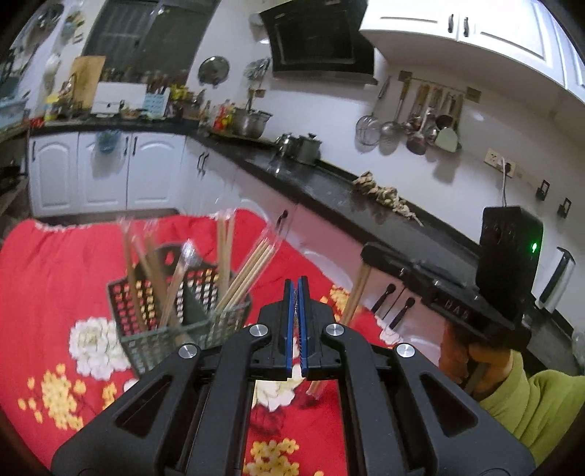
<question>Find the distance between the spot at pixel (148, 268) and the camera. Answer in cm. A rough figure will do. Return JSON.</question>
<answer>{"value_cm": 21}</answer>
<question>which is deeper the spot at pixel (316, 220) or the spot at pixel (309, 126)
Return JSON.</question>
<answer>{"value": "spot at pixel (309, 126)"}</answer>
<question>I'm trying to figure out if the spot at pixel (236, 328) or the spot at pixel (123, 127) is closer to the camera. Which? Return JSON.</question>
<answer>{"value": "spot at pixel (236, 328)"}</answer>
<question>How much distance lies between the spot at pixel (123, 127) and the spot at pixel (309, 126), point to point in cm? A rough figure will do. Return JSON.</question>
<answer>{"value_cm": 123}</answer>
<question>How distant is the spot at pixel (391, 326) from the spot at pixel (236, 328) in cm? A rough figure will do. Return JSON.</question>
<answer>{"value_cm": 35}</answer>
